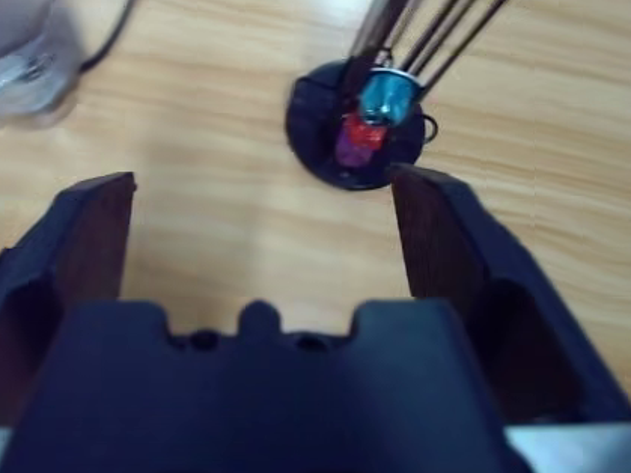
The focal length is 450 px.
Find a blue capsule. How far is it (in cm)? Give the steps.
Pixel: (390, 92)
Edges: (374, 125), (401, 71)
Size in the image = √((401 − 374)² + (125 − 71)²) = 60 px
Physical size ≈ 3.2 cm
Depth = focal length × physical size / size in the image = 450 × 3.2 / 60 = 24.0 cm
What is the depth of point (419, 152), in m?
0.348
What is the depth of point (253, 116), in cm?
35.5
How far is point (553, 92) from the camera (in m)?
0.381
